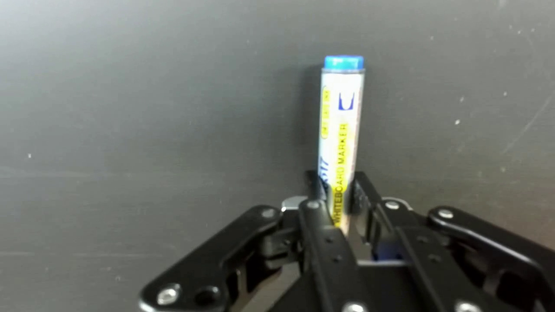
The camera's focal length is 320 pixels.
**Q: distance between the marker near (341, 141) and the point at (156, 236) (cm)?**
13.1

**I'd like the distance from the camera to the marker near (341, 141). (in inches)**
5.9

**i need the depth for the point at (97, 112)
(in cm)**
16.6

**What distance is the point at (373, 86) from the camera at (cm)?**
17.0

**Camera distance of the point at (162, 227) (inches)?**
7.8

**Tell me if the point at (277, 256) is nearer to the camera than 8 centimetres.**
No

